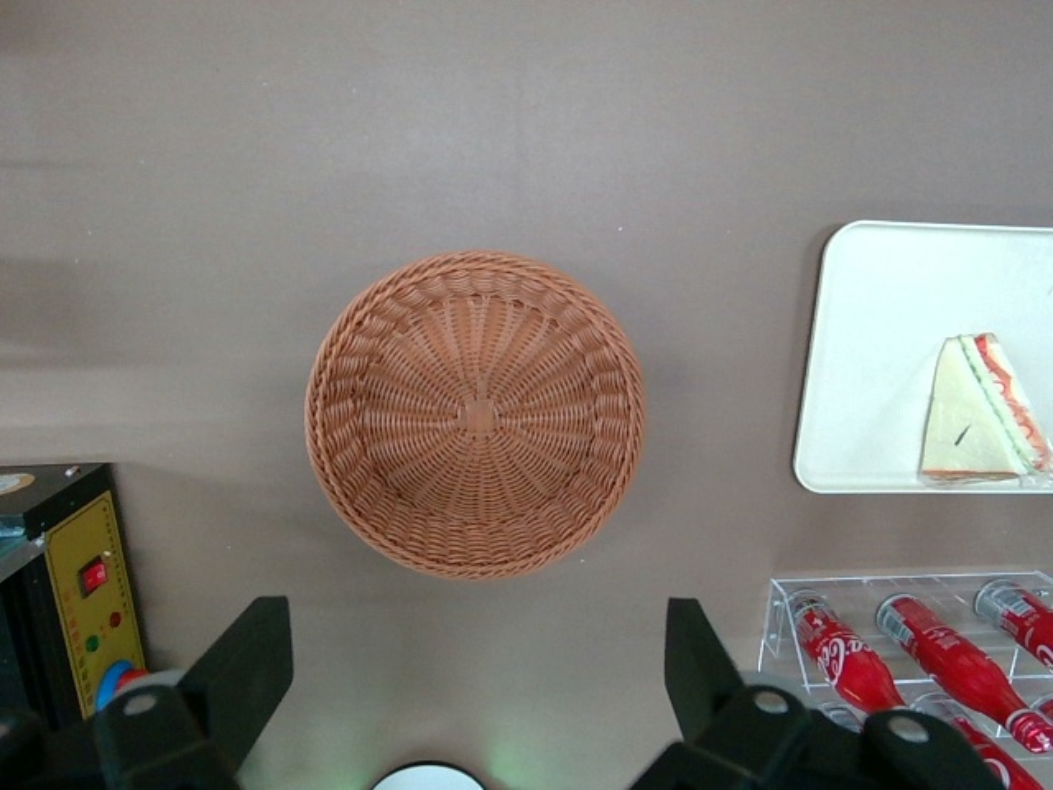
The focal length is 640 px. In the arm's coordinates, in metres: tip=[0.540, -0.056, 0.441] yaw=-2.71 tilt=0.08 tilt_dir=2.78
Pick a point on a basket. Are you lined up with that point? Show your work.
Basket: at (474, 413)
Going straight down, the gripper lands at: (486, 357)
Offset right in the image ≈ -0.013 m
Offset up in the image ≈ -0.052 m
Image right, in the arm's axes = (cos(yaw), sin(yaw)) = (cos(-2.71), sin(-2.71)) = (-0.908, -0.418)
Image up, in the arm's axes = (-sin(yaw), cos(yaw)) = (0.418, -0.908)
Move = offset right × image right + offset up × image up = -0.013 × (-0.908, -0.418) + (-0.052) × (0.418, -0.908) = (-0.010, 0.053) m
New position = tip + move = (0.540, -0.056) + (-0.010, 0.053) = (0.530, -0.003) m
Length of the move = √((-0.010)² + 0.053²) = 0.054 m
Lined up (within 0.02 m)? 0.054 ≥ 0.02, so no
